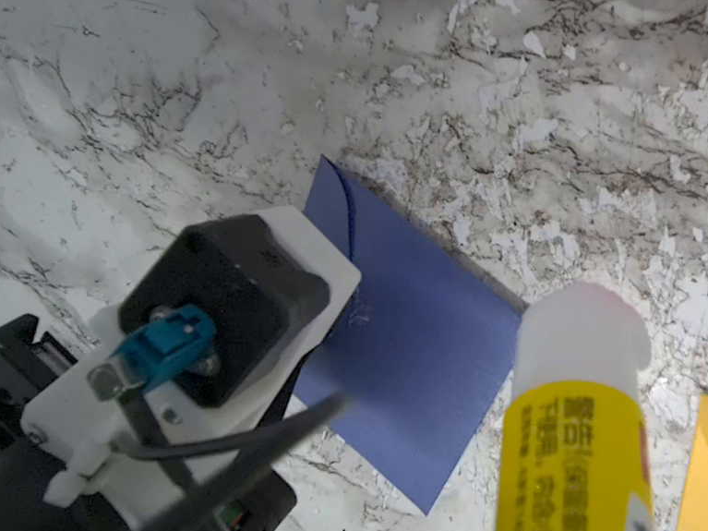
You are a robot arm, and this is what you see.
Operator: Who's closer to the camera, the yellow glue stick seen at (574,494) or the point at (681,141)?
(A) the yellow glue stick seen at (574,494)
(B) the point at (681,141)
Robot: A
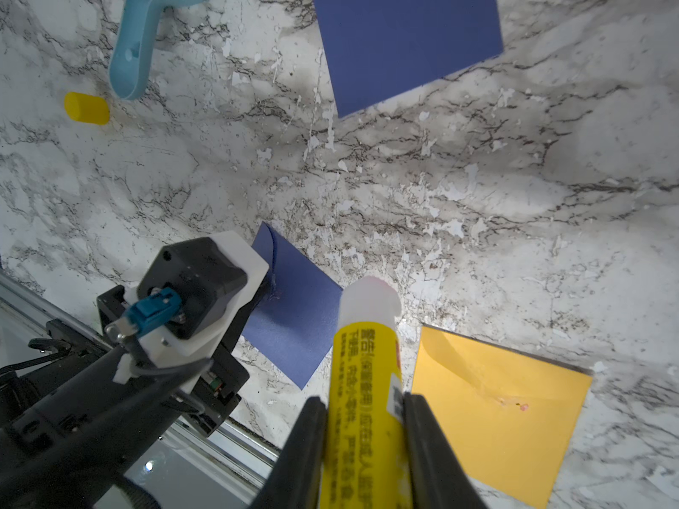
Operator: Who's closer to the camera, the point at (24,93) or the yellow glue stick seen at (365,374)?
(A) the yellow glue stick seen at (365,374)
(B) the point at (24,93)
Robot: A
